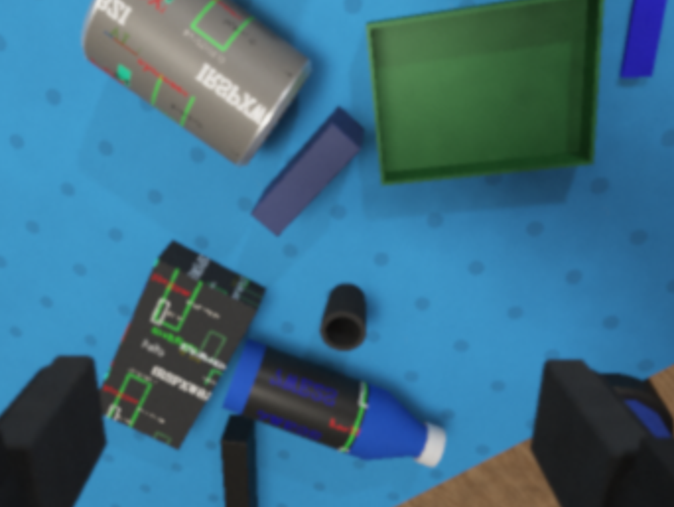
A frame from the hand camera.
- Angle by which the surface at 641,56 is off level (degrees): 0 degrees
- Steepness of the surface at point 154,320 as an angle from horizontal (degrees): 0 degrees
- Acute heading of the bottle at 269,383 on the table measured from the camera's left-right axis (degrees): 21 degrees
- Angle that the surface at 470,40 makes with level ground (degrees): 0 degrees
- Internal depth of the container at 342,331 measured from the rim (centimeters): 3.9 cm
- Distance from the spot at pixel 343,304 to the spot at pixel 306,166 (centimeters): 10.5 cm
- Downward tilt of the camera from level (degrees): 64 degrees
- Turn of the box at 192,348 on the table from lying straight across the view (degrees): 61 degrees
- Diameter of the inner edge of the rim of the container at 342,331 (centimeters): 2.4 cm
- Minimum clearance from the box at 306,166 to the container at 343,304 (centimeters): 6.6 cm
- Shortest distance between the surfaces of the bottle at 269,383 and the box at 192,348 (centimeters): 0.5 cm
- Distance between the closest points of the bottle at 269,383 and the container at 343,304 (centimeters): 3.6 cm
